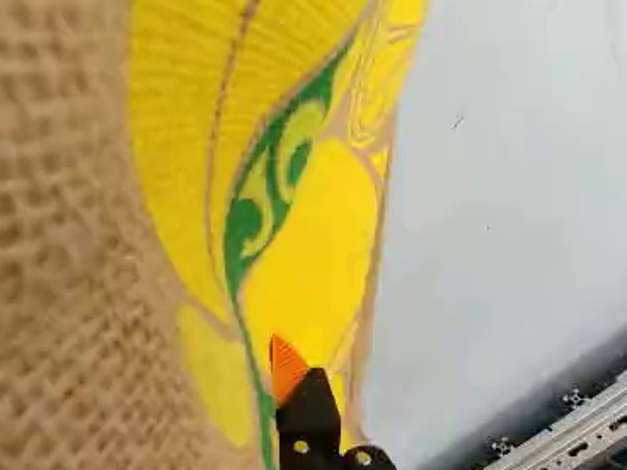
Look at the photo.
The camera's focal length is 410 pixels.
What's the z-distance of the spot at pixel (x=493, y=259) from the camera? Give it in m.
Looking through the camera, the spot at pixel (x=493, y=259) is about 0.414 m away.

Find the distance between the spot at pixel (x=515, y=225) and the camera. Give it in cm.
The spot at pixel (x=515, y=225) is at a depth of 40.6 cm.

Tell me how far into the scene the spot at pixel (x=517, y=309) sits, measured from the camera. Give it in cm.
The spot at pixel (x=517, y=309) sits 45.0 cm from the camera.

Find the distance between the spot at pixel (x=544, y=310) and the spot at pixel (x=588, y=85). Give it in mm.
In the real scene, the spot at pixel (x=544, y=310) and the spot at pixel (x=588, y=85) are separated by 222 mm, point to point.

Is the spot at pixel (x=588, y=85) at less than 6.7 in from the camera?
no

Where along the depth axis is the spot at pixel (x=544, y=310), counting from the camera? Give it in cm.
Measured from the camera, the spot at pixel (x=544, y=310) is 46.1 cm away.

